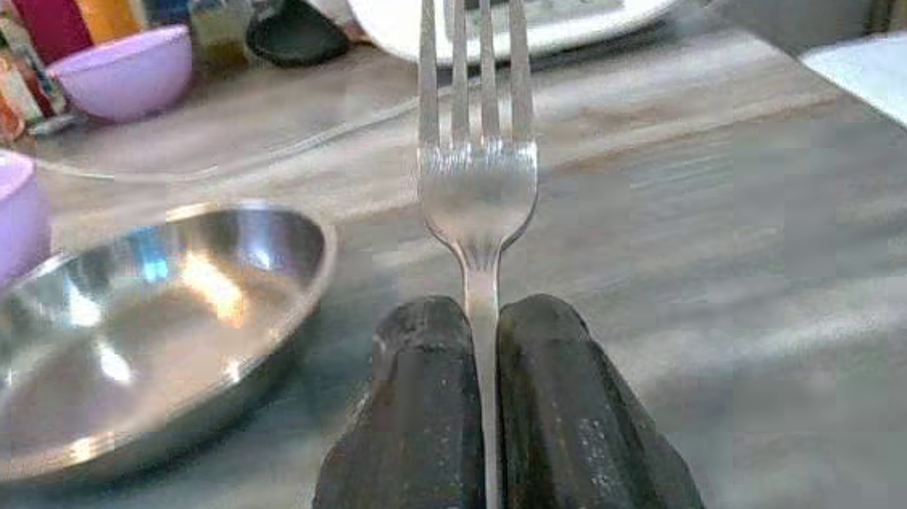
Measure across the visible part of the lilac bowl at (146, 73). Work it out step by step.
True span ≈ 11.4 cm
Edges: (70, 96), (192, 60)
Apparent span = √((192 − 70)² + (96 − 60)²) = 127 px
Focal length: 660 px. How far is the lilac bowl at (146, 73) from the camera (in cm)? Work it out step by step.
Depth = focal length × true span ÷ apparent span = 660 × 11.4 ÷ 127 = 59.2 cm
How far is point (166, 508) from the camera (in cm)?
18.0
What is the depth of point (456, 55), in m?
0.146
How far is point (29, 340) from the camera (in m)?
0.255
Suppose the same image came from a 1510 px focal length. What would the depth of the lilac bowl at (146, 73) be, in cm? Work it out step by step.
Depth = focal length × true span ÷ apparent span = 1510 × 11.4 ÷ 127 = 135.5 cm
